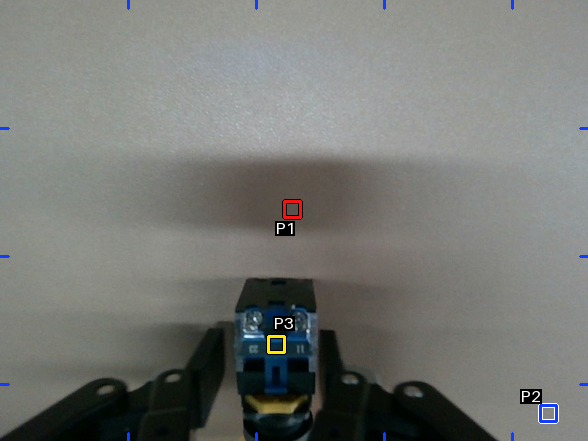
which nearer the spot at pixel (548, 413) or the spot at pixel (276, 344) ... The spot at pixel (276, 344)
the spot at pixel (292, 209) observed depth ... 6 inches
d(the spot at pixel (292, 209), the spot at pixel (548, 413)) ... 6 inches
